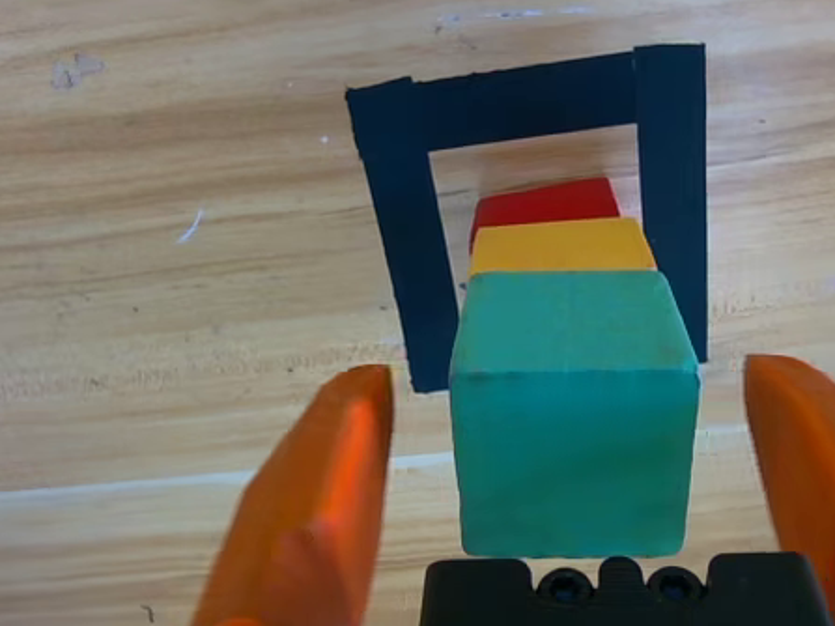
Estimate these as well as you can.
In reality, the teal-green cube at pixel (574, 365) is 3.9 cm wide.
